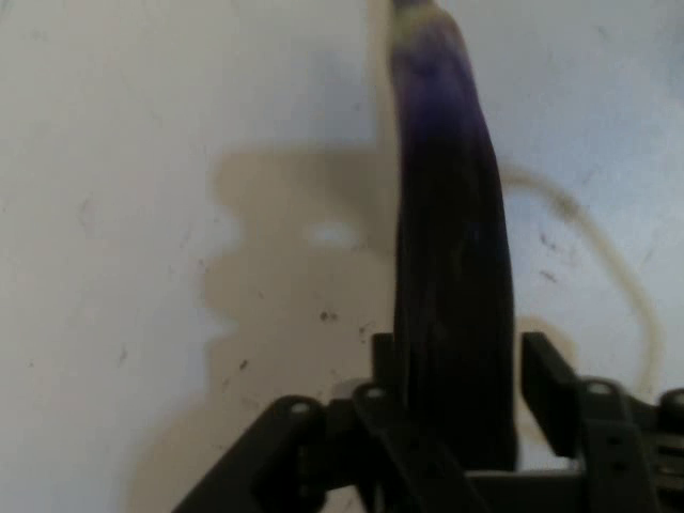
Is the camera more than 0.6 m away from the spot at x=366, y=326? no
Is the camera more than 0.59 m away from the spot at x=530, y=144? no
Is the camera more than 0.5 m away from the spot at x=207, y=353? no
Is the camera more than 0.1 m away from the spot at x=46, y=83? yes
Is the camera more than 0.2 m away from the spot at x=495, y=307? no
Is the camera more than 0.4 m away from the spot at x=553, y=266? no
